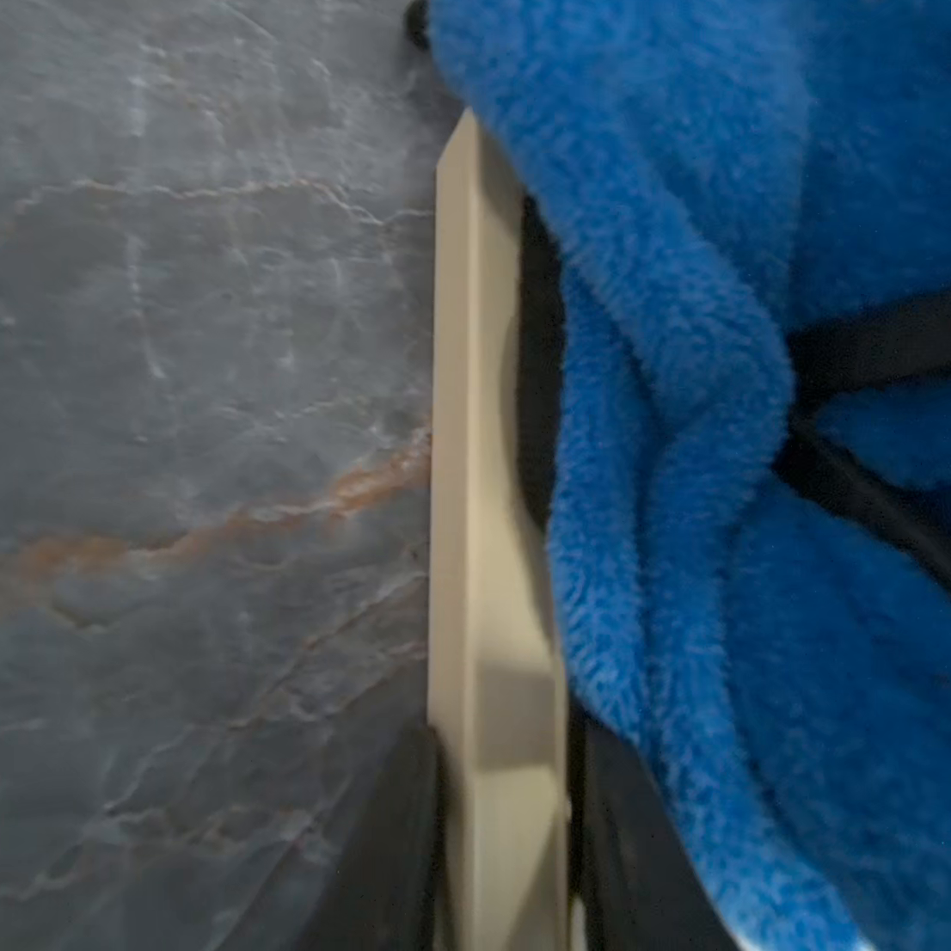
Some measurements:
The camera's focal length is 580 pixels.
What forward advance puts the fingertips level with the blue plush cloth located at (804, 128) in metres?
0.031 metres.

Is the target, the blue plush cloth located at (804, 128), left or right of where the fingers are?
Right.

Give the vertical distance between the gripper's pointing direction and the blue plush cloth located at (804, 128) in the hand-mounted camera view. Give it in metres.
0.086 metres up.

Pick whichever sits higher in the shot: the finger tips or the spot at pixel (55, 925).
The finger tips.

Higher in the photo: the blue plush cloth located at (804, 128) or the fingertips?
The blue plush cloth located at (804, 128).

